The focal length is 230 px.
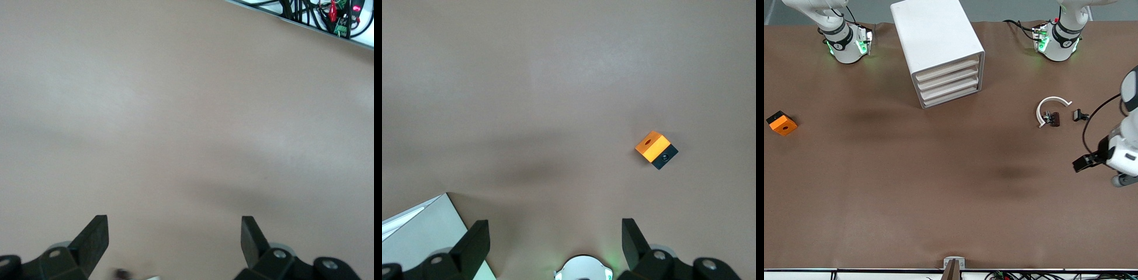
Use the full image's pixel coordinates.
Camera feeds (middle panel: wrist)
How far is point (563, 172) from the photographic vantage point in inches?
26.74

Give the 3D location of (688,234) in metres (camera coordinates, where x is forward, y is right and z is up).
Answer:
(0.719, 0.379, -0.302)

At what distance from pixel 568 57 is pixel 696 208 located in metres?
0.600

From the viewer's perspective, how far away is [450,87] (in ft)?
2.064

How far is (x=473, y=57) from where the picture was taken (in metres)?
0.612

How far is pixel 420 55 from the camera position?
2.006ft

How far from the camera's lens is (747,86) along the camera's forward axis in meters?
0.620

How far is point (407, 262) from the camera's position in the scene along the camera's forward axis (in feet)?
1.566

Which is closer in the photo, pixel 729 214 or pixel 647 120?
pixel 647 120

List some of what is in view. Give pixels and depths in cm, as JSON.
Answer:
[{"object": "orange block", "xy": [655, 149], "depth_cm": 58.4}, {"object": "white cabinet", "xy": [417, 234], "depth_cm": 52.9}]

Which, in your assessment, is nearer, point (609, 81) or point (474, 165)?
point (609, 81)

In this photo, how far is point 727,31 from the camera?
59.2 centimetres

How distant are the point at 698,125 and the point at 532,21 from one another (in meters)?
0.540

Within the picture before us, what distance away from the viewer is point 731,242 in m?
0.723

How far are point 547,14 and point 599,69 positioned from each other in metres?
0.198

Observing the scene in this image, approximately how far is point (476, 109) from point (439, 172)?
22.9 cm

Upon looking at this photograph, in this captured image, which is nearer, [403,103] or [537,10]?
[537,10]

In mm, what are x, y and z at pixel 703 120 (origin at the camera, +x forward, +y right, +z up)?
(641, 379, 59)
